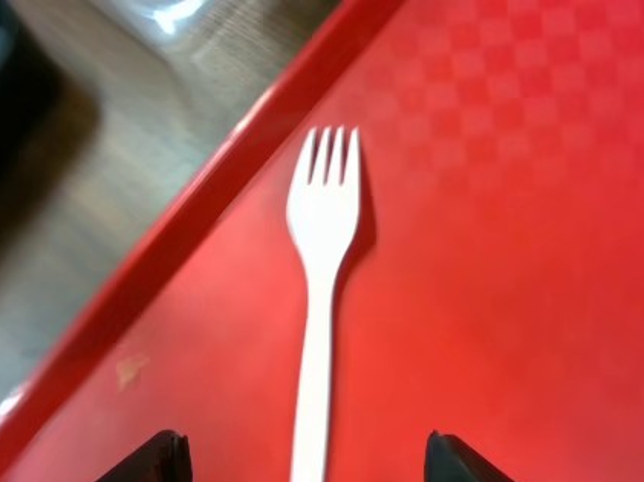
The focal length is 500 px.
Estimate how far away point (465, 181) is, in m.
0.20
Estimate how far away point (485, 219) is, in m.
0.20
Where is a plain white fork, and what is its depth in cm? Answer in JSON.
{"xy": [320, 306], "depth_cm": 19.5}
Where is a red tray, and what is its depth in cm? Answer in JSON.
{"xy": [557, 182], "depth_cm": 19.7}
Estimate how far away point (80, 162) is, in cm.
23.0
